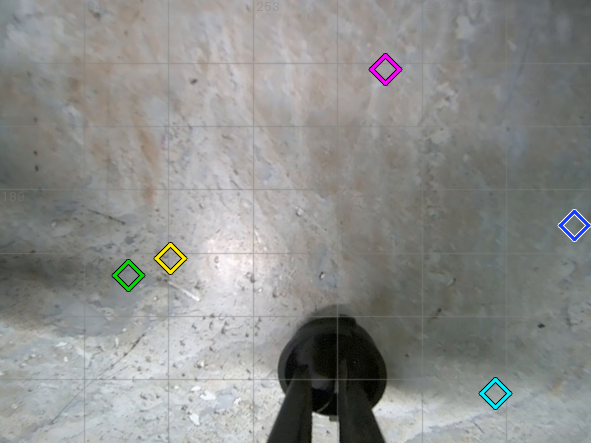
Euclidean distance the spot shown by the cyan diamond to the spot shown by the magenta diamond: 0.11 m
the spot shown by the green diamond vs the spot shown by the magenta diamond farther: The spot shown by the green diamond
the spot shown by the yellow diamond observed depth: 0.10 m
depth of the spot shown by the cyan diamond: 0.10 m
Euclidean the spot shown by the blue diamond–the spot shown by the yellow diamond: 0.13 m
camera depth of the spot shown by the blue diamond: 0.08 m
